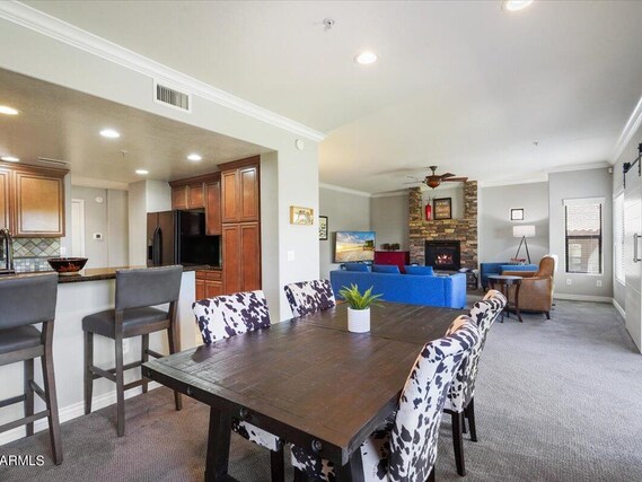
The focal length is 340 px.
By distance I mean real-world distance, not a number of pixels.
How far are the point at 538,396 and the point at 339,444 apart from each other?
2.62 meters

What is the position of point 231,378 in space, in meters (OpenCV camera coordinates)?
(-0.35, 0.54, 1.32)

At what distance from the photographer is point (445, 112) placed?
3.80 metres

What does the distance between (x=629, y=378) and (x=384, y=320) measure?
2.63m

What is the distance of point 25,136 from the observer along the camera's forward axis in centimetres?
318

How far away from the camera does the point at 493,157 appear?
6.06 meters

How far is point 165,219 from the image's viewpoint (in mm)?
5072

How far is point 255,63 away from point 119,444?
2779mm

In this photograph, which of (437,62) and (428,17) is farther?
(437,62)

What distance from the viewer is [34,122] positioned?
9.23ft

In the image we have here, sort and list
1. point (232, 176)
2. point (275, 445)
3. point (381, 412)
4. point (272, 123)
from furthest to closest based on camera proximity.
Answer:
point (232, 176) > point (272, 123) > point (275, 445) > point (381, 412)

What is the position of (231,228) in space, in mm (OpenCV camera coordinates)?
(-1129, -157, 4280)

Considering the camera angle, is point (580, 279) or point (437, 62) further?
point (580, 279)

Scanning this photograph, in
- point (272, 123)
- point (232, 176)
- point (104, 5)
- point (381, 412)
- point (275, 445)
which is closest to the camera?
point (381, 412)

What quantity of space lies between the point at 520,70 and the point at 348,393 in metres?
3.02

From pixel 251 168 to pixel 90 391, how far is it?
2.63m

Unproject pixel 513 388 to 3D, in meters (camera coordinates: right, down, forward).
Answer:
(1.66, 1.27, 2.89)

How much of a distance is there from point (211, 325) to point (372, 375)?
95cm

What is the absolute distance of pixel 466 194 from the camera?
8.59 meters

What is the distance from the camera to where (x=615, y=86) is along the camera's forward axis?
3.23 m

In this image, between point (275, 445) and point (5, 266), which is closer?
point (275, 445)

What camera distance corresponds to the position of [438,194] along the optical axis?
30.1 feet

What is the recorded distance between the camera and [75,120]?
9.02 ft
